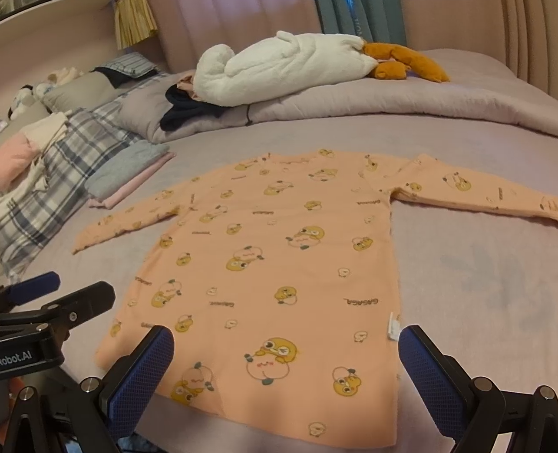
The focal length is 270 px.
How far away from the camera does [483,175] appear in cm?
28.9

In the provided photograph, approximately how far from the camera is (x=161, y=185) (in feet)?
1.711

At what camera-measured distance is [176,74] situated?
0.999 m

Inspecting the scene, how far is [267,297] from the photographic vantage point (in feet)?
0.776

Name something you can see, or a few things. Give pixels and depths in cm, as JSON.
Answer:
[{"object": "little white care tag", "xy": [393, 326], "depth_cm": 18.4}]

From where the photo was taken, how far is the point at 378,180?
324 millimetres

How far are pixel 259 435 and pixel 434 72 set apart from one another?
2.688 ft

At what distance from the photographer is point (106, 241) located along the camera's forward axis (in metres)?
0.412

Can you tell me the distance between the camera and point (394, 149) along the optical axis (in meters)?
0.397

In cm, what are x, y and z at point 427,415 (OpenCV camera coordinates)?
(9.9, 12.3, 12.3)

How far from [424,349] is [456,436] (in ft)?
0.114

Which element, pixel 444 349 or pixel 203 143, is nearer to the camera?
pixel 444 349

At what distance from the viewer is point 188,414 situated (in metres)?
0.161

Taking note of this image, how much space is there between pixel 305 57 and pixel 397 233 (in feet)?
1.637

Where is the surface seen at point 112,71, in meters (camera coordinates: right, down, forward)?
(-0.770, -0.736, 0.906)

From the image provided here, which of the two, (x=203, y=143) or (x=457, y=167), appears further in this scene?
(x=203, y=143)

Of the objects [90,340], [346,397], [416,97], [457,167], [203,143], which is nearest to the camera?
[346,397]

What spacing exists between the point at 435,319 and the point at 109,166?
2.395 feet
